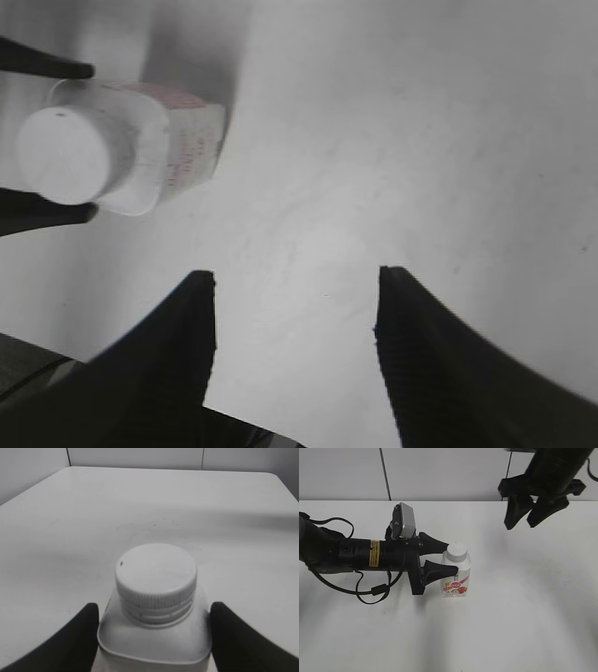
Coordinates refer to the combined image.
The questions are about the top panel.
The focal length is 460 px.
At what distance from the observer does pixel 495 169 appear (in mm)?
277

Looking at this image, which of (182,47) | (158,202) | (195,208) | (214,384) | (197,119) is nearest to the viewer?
(158,202)

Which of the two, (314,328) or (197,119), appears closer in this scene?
(197,119)

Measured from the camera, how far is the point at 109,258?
1.095ft

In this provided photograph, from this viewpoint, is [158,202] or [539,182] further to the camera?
[539,182]

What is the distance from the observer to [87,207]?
22.4cm

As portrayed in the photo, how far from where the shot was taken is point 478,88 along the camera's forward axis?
267mm

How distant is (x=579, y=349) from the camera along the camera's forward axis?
0.298m

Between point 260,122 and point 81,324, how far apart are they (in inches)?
8.27

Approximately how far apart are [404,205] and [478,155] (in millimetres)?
52

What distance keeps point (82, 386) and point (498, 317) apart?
285 millimetres

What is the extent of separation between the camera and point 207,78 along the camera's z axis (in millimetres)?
290

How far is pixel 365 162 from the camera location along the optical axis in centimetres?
28.8

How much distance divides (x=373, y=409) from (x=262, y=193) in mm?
175

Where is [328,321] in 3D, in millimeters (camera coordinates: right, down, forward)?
(19, 80, 319)

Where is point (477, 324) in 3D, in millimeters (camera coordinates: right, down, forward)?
(116, 78, 304)

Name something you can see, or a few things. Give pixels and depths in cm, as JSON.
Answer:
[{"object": "bottle", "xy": [182, 150], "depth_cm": 24.1}]

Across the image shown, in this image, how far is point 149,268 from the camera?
0.330 metres
